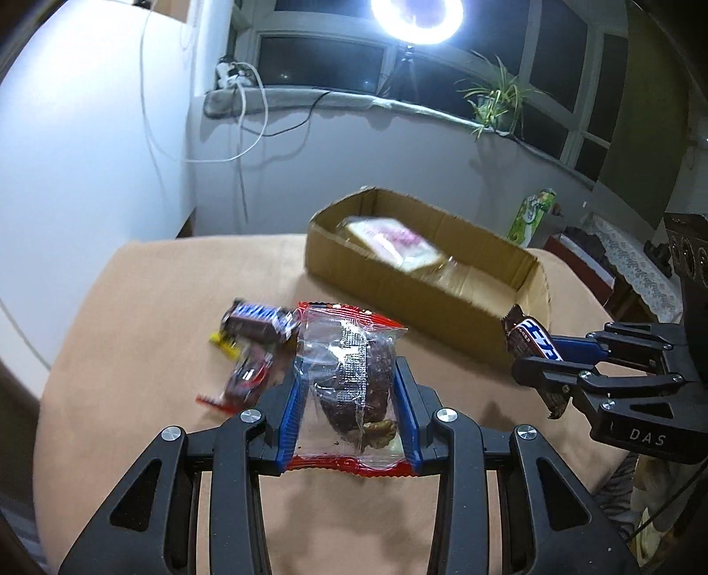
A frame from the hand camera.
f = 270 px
[INFO] the spot at pixel [499, 118] depth estimate: 56.0 centimeters
[INFO] camera-to-spot at pixel [455, 134] distance: 65.1 centimeters
[INFO] viewer distance to the spot at pixel [434, 260]: 28.2 centimeters
[INFO] the spot at pixel [202, 363] z-depth: 19.6 centimeters
[INFO] distance from camera to the spot at pixel [560, 432]: 18.1 centimeters
